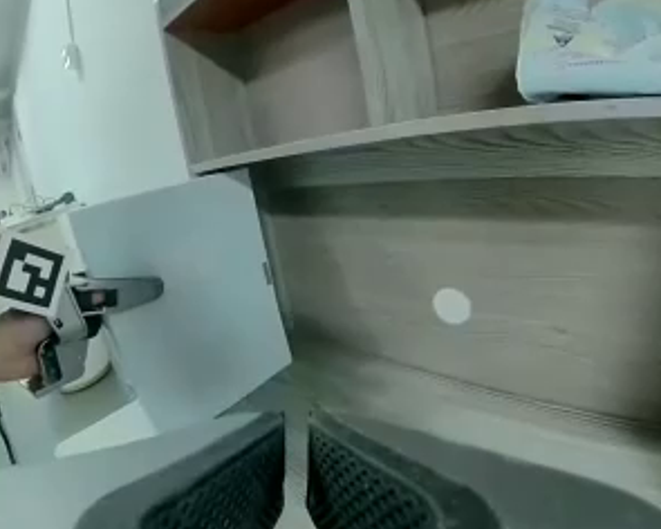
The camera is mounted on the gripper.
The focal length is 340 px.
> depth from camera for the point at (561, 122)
Somewhere near 187 millimetres.
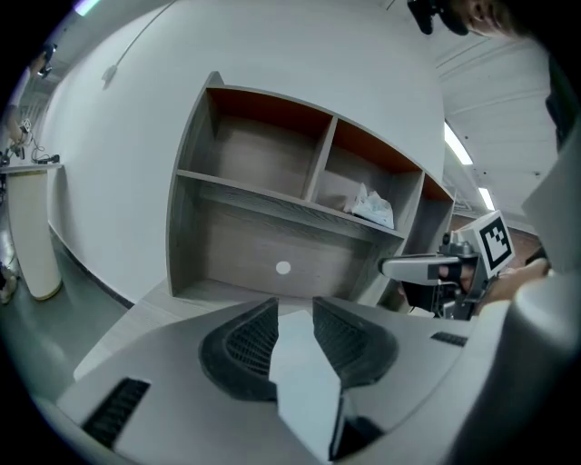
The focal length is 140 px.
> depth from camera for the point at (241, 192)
Somewhere near 366 millimetres.
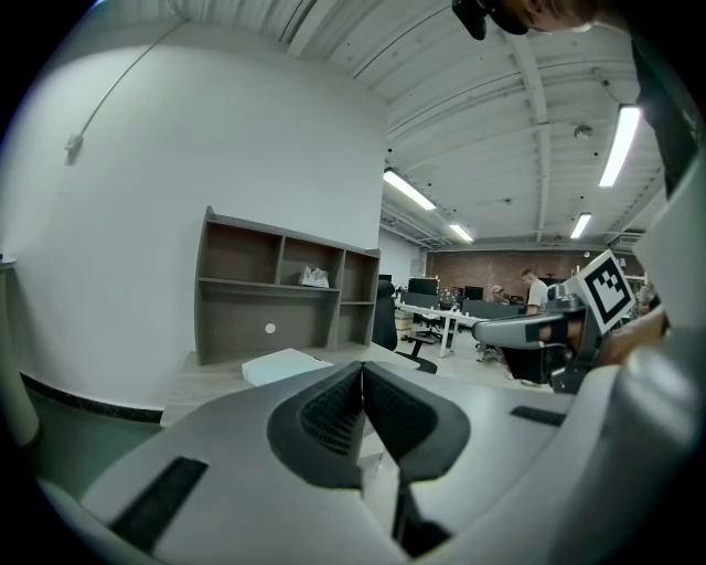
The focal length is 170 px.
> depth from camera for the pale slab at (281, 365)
Somewhere near 537 millimetres.
